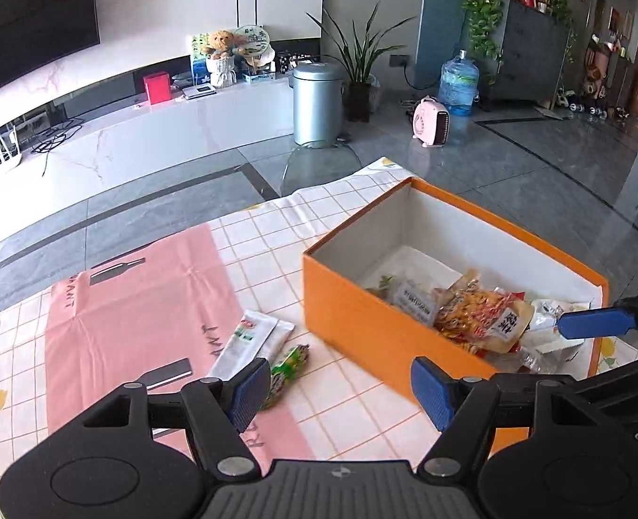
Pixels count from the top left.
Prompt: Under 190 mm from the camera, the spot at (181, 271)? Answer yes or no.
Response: no

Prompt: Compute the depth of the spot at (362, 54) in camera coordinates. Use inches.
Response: roughly 68.5 in

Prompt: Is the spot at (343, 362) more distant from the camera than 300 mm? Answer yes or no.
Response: yes

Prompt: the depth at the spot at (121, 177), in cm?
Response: roughly 146.5 cm

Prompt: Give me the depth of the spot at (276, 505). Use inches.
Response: roughly 1.9 in

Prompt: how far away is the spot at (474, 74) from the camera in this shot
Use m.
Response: roughly 1.996 m

